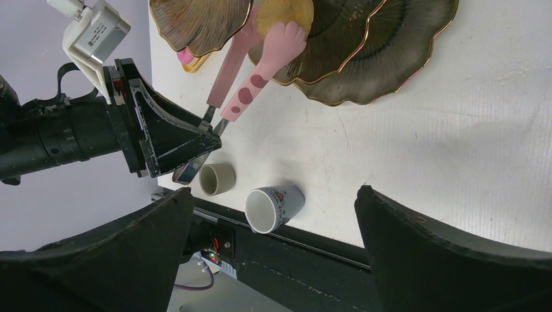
I need to know: is the surface at column 212, row 223 over 17 inches from the camera?
Yes
which one closer to camera, the surface at column 378, row 283 or the surface at column 106, row 171?
The surface at column 378, row 283
What's the extra depth of the surface at column 268, row 179 beyond the surface at column 523, row 280 (inches)?
19.1 inches
How far does the surface at column 182, row 227 lie from the point of view of this shot (inches)?
5.2 inches
Find the distance between the surface at column 364, row 272 and the camera. Use inches.
16.6 inches
The surface at column 364, row 272 from the surface at column 523, row 280, distance (inches)?
16.2 inches
